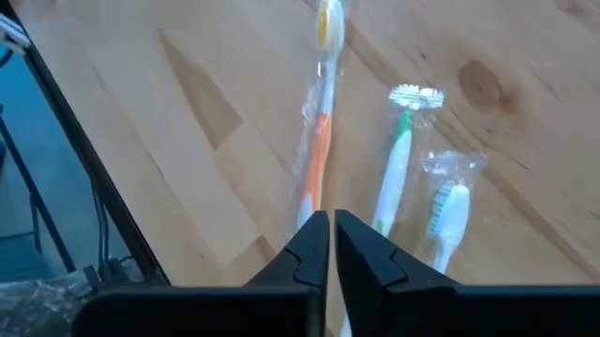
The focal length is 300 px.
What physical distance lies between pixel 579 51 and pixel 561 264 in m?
0.100

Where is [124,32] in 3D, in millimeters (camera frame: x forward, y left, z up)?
(259, 157, 118)

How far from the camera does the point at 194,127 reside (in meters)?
0.229

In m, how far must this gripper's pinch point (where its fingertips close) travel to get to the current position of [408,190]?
0.077

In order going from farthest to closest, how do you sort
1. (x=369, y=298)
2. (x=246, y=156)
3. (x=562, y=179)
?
(x=246, y=156) > (x=562, y=179) > (x=369, y=298)

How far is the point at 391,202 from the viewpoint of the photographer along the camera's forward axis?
0.553ft

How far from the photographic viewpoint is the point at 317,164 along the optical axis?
0.614ft

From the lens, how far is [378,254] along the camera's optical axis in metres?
0.071

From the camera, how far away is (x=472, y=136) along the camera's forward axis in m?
0.157

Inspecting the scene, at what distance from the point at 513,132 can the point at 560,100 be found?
0.024m

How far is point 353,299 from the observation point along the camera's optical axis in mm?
79

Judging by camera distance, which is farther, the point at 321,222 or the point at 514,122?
the point at 514,122

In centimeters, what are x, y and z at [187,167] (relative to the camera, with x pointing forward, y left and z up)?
(23.2, 9.0, 0.2)

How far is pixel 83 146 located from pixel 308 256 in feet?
0.991

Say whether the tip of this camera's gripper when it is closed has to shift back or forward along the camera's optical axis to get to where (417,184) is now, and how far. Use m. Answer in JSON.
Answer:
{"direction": "forward", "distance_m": 0.058}

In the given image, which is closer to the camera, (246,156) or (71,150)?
(246,156)

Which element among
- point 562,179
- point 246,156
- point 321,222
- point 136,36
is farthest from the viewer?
point 136,36

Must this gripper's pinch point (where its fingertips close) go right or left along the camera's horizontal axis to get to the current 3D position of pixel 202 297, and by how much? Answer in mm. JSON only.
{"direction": "left", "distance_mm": 22}

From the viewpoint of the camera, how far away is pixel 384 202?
169 mm

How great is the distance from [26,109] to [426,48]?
397mm

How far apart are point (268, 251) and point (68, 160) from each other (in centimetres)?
23.3

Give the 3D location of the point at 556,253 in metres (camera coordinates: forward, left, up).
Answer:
(0.143, -0.119, -0.040)

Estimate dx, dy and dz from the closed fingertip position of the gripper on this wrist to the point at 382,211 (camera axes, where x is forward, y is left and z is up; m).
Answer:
(0.060, -0.032, -0.005)

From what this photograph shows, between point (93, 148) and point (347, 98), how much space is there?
0.793 ft

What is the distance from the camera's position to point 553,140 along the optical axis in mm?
143

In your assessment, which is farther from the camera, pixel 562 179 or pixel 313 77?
pixel 313 77

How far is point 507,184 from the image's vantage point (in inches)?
5.94
